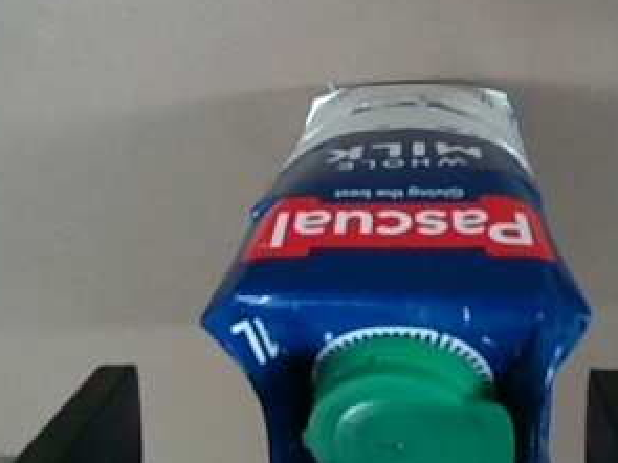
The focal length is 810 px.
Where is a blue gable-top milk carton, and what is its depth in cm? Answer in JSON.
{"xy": [399, 309], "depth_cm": 13.1}
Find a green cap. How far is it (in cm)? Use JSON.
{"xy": [409, 430], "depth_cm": 12.9}
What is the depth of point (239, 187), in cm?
32.5
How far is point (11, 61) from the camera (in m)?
0.312
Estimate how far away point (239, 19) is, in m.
0.308
